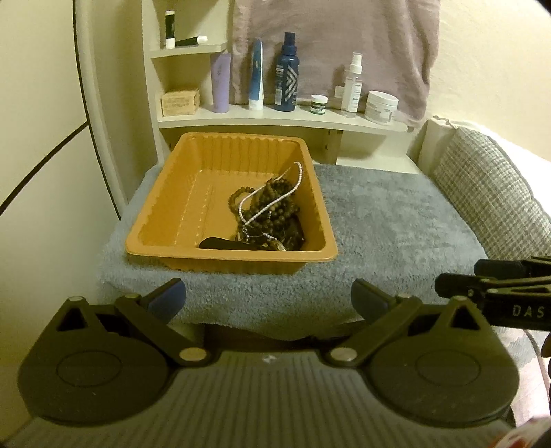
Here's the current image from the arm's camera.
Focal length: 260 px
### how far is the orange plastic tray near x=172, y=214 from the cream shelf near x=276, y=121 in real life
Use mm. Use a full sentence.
The distance from the cream shelf near x=276, y=121 to the orange plastic tray near x=172, y=214 is 239 mm.

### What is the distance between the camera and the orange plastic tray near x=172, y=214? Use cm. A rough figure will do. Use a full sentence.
The orange plastic tray near x=172, y=214 lies at roughly 33 cm from the camera.

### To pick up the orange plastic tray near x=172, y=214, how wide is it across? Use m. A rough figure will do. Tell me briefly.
The orange plastic tray near x=172, y=214 is roughly 0.22 m across.

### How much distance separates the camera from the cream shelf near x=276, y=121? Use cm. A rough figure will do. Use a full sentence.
From where the picture was taken, the cream shelf near x=276, y=121 is about 43 cm away.

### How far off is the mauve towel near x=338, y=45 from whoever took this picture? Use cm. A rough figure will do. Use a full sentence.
The distance from the camera to the mauve towel near x=338, y=45 is 40 cm.

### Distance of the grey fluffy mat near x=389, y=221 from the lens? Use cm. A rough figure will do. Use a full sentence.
From where the picture was taken, the grey fluffy mat near x=389, y=221 is about 38 cm away.

